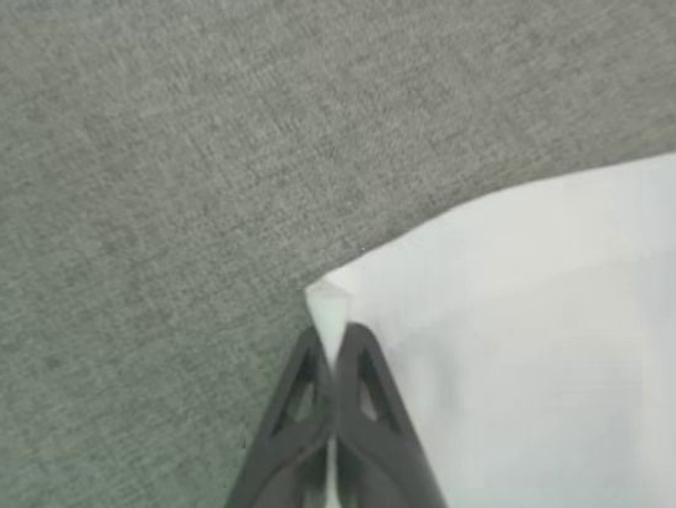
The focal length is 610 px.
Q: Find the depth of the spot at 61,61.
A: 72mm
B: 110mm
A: B: 110mm
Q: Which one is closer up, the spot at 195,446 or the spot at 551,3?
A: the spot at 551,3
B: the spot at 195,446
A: B: the spot at 195,446
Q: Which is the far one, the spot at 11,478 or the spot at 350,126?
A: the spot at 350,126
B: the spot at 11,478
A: A: the spot at 350,126
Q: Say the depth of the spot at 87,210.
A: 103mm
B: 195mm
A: A: 103mm
